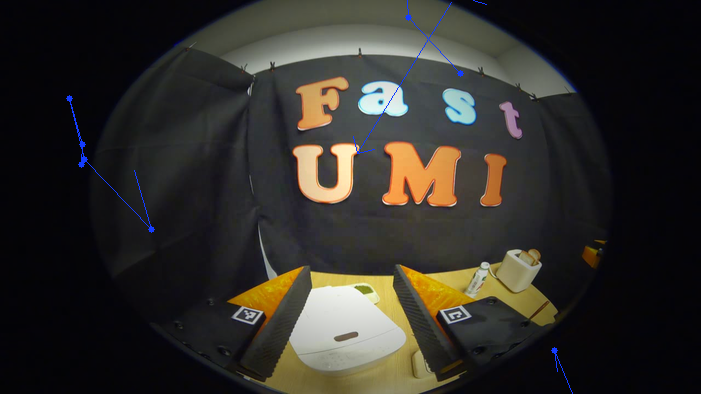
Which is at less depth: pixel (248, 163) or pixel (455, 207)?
pixel (455, 207)
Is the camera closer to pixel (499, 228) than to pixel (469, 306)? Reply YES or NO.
NO
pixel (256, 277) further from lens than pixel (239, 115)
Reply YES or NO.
YES
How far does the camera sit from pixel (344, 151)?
730mm
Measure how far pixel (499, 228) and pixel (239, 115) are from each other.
1521mm
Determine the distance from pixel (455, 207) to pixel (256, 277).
1167mm
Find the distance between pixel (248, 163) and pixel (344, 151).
519mm
